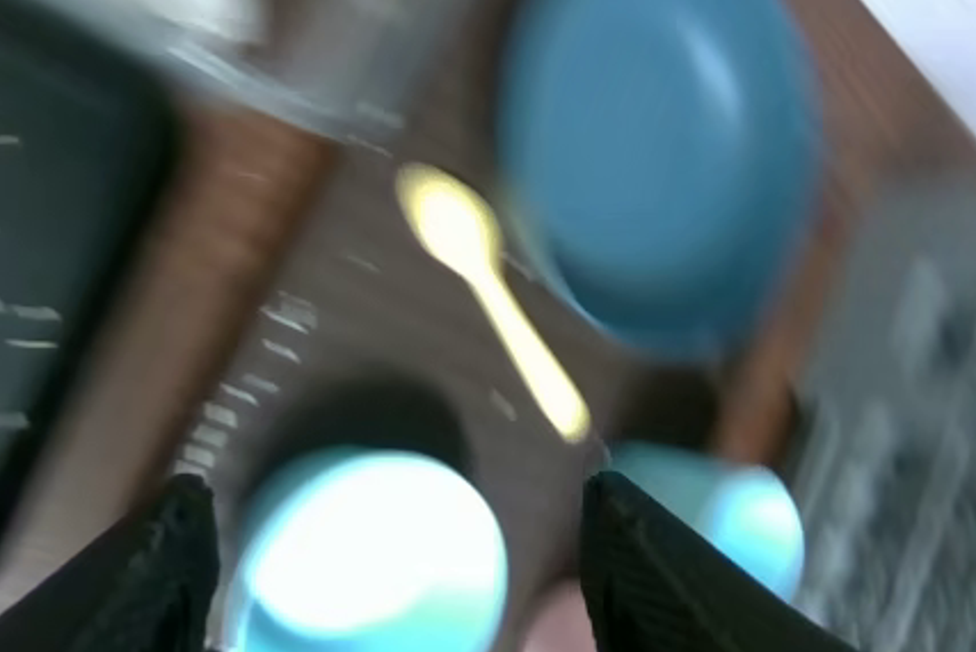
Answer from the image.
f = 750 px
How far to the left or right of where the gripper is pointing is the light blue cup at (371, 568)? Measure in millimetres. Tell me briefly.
Around 8mm to the left.
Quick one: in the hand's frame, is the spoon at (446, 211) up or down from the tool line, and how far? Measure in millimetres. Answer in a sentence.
Shift 64mm down.
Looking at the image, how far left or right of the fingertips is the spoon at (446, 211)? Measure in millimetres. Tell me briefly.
Maybe 27mm to the right.
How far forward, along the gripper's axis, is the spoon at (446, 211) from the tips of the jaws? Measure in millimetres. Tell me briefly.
The spoon at (446, 211): 247mm.
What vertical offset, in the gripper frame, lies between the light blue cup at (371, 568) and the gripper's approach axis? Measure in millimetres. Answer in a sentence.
Moving 214mm down aligns it.
